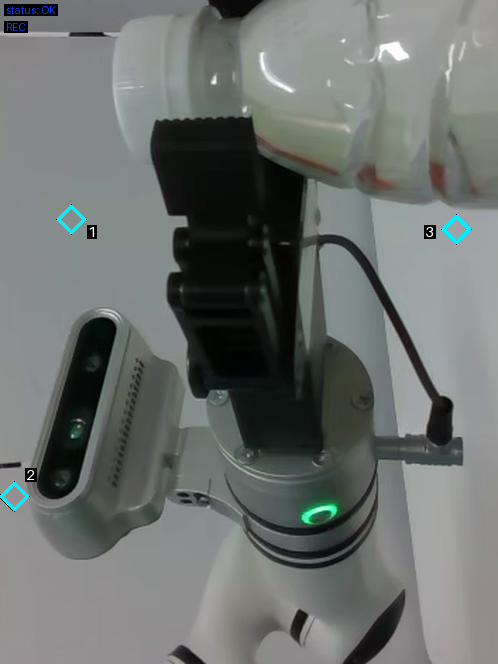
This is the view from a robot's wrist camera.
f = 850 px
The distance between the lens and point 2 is 74 centimeters.
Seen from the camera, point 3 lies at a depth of 64 centimeters.
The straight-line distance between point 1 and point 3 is 35 centimeters.
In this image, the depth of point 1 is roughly 78 centimeters.
